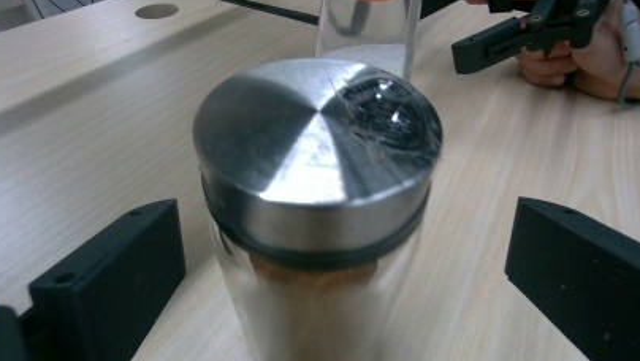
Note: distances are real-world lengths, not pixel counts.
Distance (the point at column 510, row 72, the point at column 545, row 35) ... 127 mm
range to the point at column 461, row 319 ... 164 mm
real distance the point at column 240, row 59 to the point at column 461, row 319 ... 303 mm
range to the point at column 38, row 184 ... 214 mm
